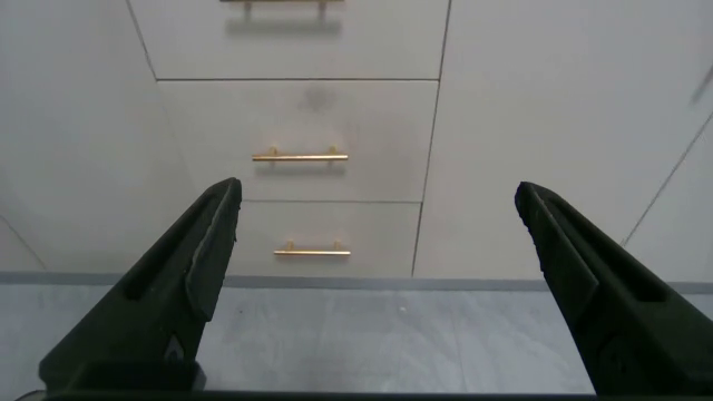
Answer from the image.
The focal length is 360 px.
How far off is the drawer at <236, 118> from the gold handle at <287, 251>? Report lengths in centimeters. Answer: 31.4 centimeters or so.
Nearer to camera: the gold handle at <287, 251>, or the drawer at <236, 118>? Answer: It's the drawer.
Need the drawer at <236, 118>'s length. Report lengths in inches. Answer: Approximately 16.3 inches.
